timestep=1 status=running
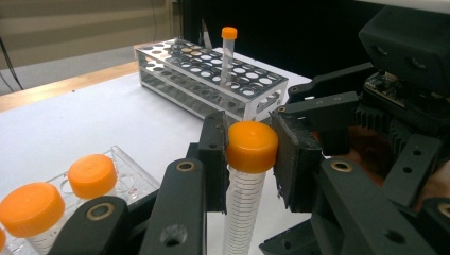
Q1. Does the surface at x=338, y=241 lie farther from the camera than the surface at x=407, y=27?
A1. Nope

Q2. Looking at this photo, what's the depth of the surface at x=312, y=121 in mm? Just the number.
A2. 142

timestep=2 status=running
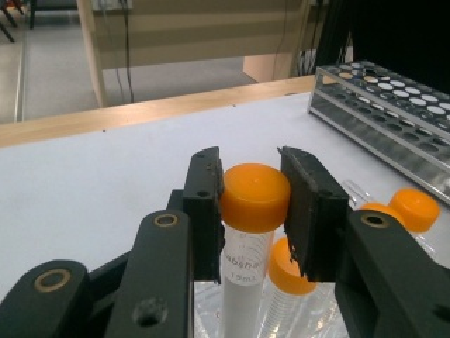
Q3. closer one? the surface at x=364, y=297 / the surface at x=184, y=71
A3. surface at x=364, y=297

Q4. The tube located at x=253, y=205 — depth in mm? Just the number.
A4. 92

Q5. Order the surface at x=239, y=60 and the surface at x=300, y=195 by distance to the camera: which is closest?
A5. surface at x=300, y=195

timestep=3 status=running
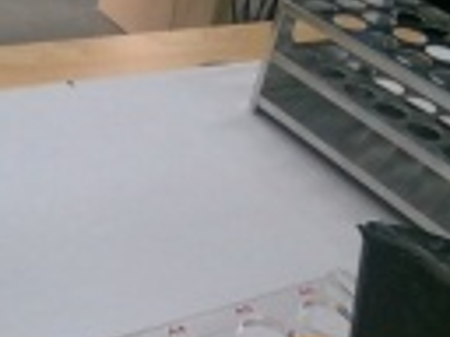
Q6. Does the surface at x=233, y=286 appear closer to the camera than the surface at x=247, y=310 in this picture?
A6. Nope

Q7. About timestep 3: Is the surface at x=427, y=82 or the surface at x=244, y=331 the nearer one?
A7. surface at x=244, y=331

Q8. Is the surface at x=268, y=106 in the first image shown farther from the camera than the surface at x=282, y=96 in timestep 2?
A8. Nope

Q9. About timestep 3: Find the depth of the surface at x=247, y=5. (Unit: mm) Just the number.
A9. 2034

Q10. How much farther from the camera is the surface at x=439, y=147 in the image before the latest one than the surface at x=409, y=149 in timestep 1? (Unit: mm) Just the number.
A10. 221

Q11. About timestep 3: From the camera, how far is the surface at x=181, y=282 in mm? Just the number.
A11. 342

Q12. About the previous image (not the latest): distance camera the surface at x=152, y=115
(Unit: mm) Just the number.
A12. 481

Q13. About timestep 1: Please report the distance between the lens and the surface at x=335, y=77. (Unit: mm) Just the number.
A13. 151

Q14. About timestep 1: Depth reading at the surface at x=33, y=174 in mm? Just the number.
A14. 254

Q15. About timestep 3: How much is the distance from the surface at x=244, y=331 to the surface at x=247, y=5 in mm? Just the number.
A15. 1870

